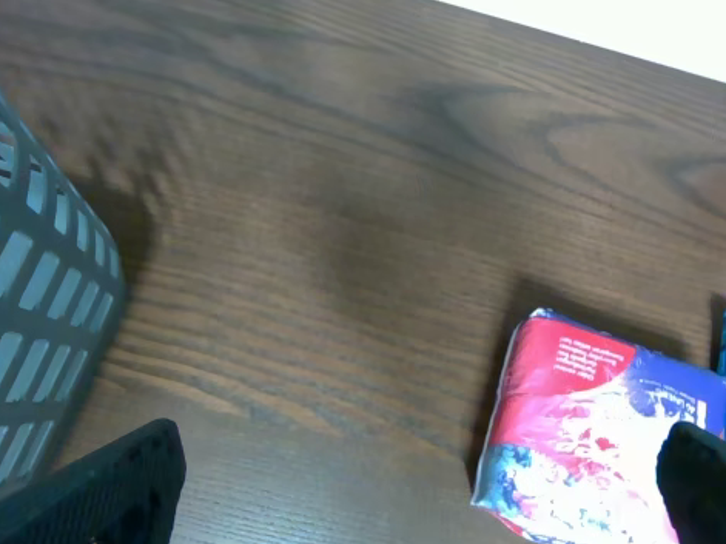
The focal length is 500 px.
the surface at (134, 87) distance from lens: 38.2 cm.
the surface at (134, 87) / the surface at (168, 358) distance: 20.1 cm.
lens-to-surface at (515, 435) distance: 26.5 cm.
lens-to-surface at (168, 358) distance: 32.7 cm.
